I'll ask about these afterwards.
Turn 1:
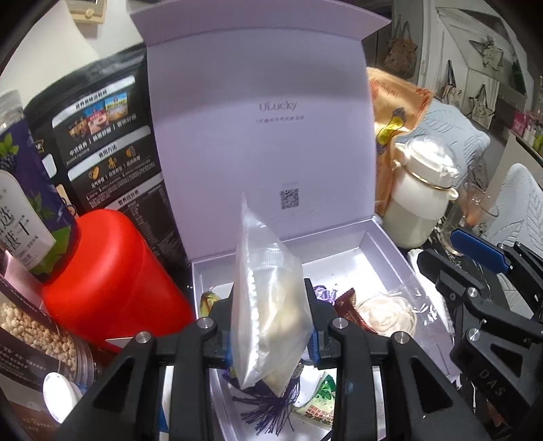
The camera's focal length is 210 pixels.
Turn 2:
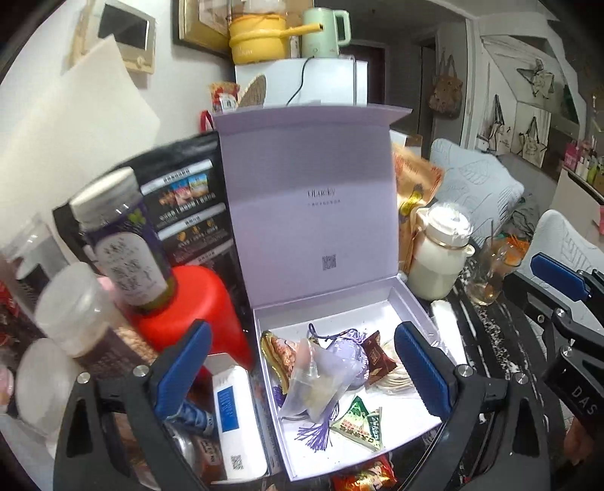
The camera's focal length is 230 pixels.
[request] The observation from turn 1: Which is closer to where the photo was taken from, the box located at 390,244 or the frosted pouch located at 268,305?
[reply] Between the box located at 390,244 and the frosted pouch located at 268,305, the lens is nearest to the frosted pouch.
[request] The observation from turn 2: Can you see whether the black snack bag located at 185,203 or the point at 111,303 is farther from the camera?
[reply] Of the pair the black snack bag located at 185,203 and the point at 111,303, the one farther out is the black snack bag located at 185,203.
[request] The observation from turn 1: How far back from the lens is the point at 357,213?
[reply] The depth of the point at 357,213 is 232 millimeters.
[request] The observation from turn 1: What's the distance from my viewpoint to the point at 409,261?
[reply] In camera coordinates, the point at 409,261 has a depth of 248 millimeters.
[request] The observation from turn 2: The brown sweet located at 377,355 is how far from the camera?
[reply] Along the camera's viewing axis, the brown sweet located at 377,355 is 260 millimeters out.
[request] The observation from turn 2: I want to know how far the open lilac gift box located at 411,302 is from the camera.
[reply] Measured from the camera, the open lilac gift box located at 411,302 is 306 millimeters away.
